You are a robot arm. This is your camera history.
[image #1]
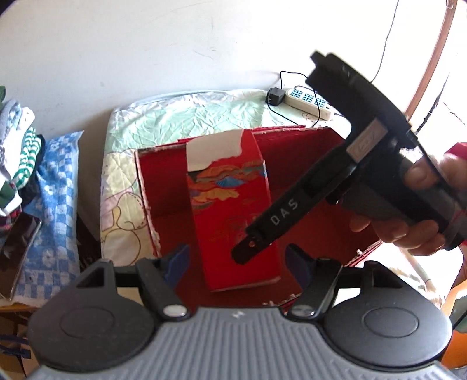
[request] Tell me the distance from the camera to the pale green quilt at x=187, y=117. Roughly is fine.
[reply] 19 inches.
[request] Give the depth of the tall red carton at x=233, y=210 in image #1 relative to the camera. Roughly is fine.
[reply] 8 inches.
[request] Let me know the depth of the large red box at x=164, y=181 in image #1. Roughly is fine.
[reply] 10 inches.
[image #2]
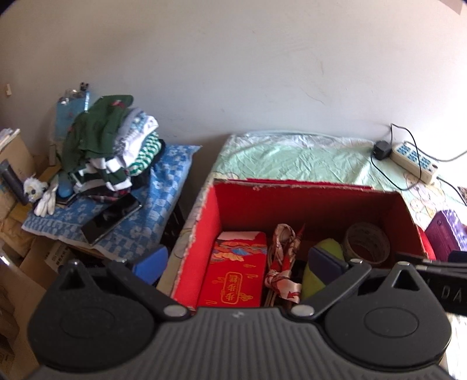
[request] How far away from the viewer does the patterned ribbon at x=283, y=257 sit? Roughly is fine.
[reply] 11 inches.
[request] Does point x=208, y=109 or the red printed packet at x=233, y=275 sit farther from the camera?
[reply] Point x=208, y=109.
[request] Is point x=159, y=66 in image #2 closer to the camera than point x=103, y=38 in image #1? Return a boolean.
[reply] False
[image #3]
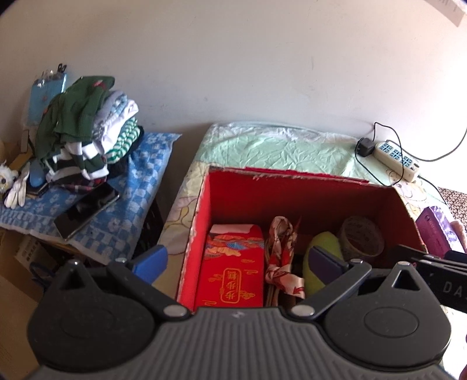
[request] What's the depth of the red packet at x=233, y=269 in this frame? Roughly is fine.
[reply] 10 inches.
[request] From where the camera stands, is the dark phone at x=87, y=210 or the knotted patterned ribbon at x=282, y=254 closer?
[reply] The knotted patterned ribbon.
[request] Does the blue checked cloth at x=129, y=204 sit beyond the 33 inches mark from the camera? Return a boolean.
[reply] False
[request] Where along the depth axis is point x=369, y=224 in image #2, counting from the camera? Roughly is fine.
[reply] 12 inches.
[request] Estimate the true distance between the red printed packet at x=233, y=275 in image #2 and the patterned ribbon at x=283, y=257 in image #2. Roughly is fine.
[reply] 3 inches.
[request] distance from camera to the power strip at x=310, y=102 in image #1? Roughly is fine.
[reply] 23 inches.
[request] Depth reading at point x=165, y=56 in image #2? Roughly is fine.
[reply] 20 inches.
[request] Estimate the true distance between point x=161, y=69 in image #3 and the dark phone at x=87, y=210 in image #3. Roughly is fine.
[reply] 17 inches.
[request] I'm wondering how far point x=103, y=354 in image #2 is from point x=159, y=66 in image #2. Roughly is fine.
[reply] 27 inches.
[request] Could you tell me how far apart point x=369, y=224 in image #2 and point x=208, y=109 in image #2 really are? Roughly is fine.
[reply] 21 inches.
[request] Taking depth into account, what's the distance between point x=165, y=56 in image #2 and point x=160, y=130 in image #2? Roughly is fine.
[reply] 10 inches.
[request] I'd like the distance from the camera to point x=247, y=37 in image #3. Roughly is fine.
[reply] 18 inches.
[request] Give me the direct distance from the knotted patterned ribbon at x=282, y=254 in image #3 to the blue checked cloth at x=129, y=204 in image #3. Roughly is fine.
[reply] 12 inches.
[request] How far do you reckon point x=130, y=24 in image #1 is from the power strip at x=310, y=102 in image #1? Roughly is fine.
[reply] 21 inches.
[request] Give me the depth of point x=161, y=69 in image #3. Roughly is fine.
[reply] 20 inches.
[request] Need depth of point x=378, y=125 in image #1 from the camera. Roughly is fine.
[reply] 4 inches.
